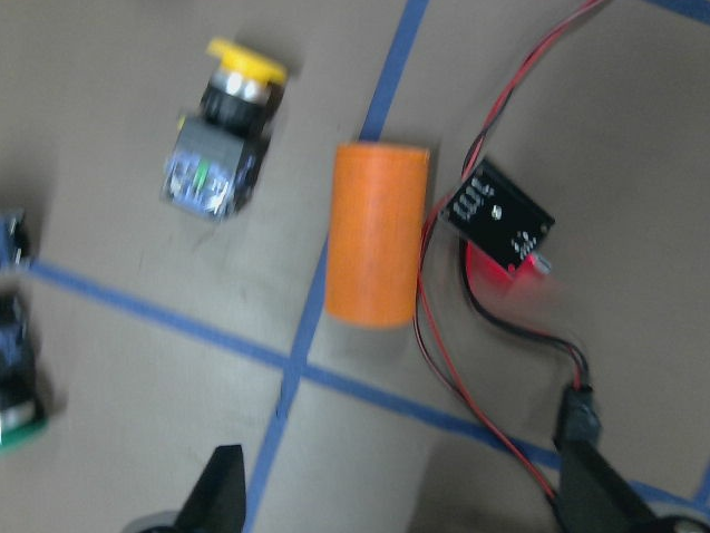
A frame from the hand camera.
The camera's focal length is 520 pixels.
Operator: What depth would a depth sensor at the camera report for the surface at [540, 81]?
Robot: roughly 10.1 in
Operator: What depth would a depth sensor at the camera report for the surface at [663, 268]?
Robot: roughly 10.5 in
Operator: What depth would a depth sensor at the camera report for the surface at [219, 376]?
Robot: roughly 11.8 in
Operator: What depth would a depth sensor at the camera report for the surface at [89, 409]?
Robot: roughly 12.2 in
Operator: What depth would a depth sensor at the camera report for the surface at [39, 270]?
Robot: roughly 11.7 in
